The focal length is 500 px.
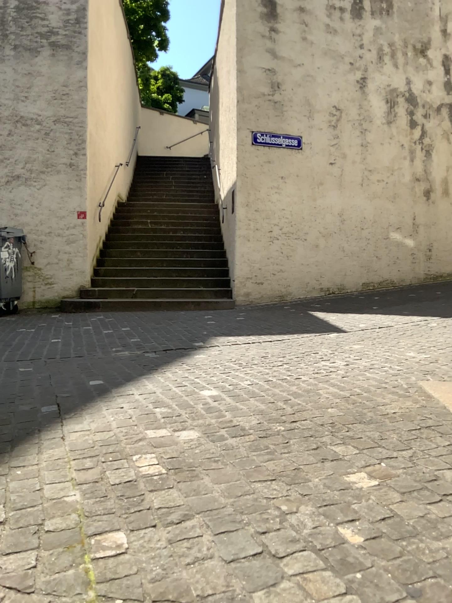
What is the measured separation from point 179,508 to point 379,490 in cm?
65

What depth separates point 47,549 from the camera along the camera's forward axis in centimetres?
130

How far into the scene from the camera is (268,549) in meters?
1.30

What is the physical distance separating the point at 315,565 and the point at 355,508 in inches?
12.5

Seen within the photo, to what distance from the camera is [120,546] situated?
1.31 m

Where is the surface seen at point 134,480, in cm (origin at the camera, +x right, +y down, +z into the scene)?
(-31, 61, 168)

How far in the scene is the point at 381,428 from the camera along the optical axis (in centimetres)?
218

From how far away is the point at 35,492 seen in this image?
62.9 inches

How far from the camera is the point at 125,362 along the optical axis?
12.5 feet

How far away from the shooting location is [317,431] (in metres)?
2.16

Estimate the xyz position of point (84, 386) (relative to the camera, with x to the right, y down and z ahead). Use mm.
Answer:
(-853, 519, 3000)

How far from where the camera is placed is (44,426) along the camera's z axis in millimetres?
2195

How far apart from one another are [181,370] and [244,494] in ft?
6.37

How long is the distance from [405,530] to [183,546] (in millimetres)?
617

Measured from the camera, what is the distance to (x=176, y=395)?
8.97ft

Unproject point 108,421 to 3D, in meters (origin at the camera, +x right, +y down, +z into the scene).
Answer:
(-0.54, 0.55, 2.27)
